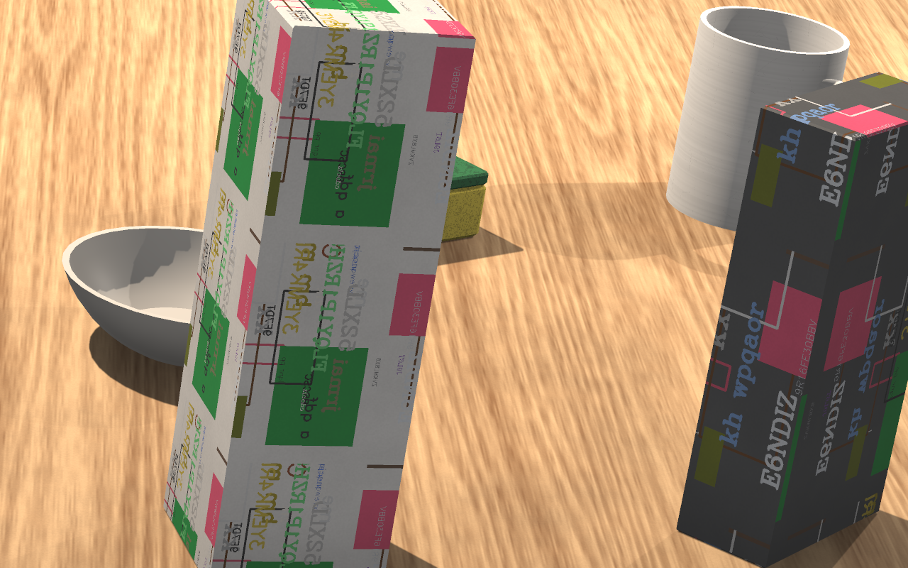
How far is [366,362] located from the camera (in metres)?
1.248

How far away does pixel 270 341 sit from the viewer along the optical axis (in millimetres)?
1232

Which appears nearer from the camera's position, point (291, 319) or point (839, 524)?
point (291, 319)

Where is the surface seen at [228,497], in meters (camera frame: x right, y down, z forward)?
(-0.080, 0.076, 1.251)

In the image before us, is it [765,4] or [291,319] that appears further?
[765,4]

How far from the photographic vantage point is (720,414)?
53.33 inches

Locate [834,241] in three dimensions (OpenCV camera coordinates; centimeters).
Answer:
(14.1, -1.6, 131.0)

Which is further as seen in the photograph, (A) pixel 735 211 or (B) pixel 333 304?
(A) pixel 735 211

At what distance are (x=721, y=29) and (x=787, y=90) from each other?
0.069 metres

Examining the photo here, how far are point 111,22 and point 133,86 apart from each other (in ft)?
0.356

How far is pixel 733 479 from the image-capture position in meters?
1.357

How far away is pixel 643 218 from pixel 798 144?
0.419 metres

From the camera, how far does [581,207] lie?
68.02 inches

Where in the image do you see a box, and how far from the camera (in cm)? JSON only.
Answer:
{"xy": [808, 328], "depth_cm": 132.4}

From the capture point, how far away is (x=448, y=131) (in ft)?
4.014

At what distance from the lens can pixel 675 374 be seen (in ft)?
5.040

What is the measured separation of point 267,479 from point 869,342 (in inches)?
10.14

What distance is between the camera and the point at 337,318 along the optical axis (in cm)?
123.7
